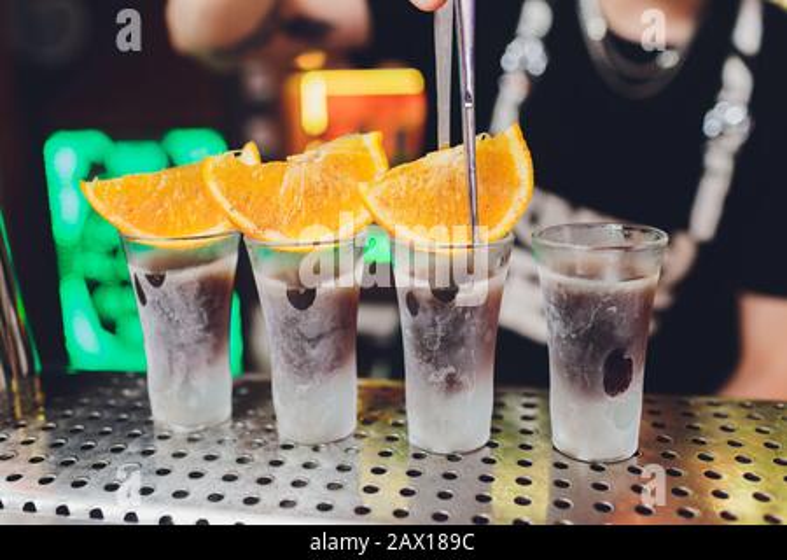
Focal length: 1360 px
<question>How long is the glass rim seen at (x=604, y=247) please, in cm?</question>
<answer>It comes to about 5.2cm.</answer>
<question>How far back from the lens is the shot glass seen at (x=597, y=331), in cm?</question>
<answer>Approximately 51.8cm.</answer>
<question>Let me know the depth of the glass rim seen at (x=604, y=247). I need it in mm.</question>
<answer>That's 508mm.</answer>
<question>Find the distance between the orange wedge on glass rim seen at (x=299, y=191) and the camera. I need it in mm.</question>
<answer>Depth: 532mm.</answer>
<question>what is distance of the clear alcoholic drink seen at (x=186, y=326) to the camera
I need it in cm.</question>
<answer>About 56.1cm.</answer>
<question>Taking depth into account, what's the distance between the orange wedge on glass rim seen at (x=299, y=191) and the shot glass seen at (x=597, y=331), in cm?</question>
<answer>They're about 12.7cm apart.</answer>
